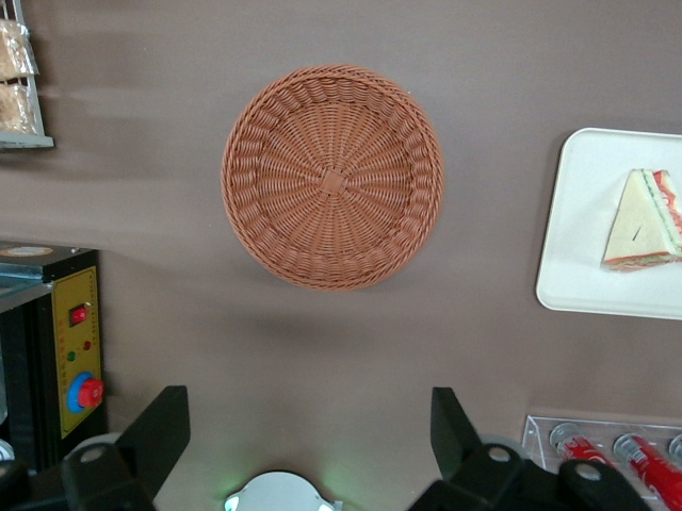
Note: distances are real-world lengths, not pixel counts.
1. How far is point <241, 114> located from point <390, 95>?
191 millimeters
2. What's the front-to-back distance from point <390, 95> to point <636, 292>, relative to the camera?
108 millimeters
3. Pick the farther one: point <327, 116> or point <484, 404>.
Point <484, 404>
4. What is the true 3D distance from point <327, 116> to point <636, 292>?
530 millimeters
